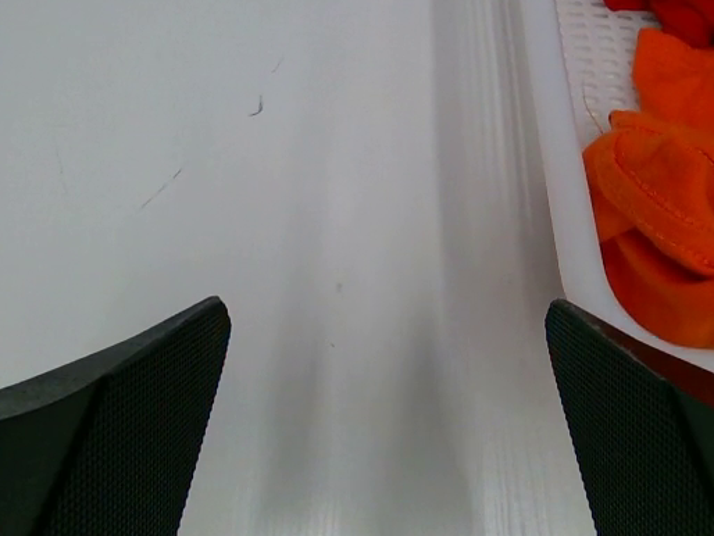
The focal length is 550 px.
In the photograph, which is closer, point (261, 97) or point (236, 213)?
point (236, 213)

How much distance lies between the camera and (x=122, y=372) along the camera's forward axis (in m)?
0.097

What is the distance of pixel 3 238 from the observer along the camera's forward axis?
0.284m

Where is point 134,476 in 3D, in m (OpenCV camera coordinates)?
(-0.040, 0.038, 0.102)

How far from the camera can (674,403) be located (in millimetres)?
81

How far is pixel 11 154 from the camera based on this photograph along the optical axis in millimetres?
303

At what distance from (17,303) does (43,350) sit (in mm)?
29

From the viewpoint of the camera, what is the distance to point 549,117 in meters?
0.180

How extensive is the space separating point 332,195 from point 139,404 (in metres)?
0.197

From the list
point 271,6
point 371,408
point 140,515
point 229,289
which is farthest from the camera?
point 271,6

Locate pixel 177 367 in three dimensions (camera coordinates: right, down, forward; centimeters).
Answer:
(-3.8, 2.1, 11.9)

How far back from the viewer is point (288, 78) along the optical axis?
0.318 metres

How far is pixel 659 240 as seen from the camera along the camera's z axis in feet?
0.501

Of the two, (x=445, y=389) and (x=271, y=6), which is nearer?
(x=445, y=389)

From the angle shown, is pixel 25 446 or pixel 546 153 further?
pixel 546 153

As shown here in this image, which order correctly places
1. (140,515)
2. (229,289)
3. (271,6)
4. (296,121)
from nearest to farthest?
(140,515), (229,289), (296,121), (271,6)

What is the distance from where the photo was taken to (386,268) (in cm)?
27.2

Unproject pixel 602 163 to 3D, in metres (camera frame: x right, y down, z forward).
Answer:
(0.080, -0.034, 0.170)

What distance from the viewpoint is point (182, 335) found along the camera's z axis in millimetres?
122

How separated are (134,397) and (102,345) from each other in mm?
180

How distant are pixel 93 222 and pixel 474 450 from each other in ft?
0.716

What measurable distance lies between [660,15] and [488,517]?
0.982 ft

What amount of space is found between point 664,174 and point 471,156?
152 mm
